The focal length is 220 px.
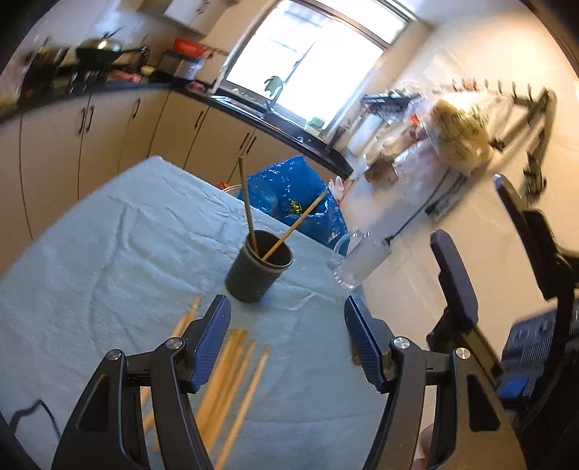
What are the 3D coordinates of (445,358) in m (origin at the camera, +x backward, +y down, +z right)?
(-0.065, 0.049, 0.065)

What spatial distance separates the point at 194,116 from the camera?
1.244 m

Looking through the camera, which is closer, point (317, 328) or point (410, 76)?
point (317, 328)

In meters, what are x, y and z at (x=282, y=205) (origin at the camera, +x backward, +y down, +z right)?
(-0.880, -0.141, -0.023)

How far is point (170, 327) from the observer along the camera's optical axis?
0.257 metres

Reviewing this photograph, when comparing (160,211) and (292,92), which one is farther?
(292,92)

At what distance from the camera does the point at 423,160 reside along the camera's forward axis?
633 mm

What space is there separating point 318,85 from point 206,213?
1804 millimetres

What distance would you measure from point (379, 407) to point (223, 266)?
1.373 feet

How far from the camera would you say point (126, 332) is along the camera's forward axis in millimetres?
210

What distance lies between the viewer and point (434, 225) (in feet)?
1.963

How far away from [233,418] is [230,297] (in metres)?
0.198

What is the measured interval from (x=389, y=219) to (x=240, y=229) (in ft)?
2.028

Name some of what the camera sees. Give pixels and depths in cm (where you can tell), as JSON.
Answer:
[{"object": "light blue cloth-covered table", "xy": [108, 253], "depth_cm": 26.3}, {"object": "dark counter", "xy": [320, 155], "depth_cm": 144.5}, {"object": "blue plastic bag", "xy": [300, 195], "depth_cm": 88.1}, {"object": "dark round holder", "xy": [258, 266], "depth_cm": 32.2}, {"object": "clear glass", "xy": [356, 258]}]

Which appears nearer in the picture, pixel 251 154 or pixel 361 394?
pixel 361 394

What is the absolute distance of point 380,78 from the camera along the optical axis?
144.4 centimetres

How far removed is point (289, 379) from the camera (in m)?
0.296

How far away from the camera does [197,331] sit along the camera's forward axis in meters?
0.083
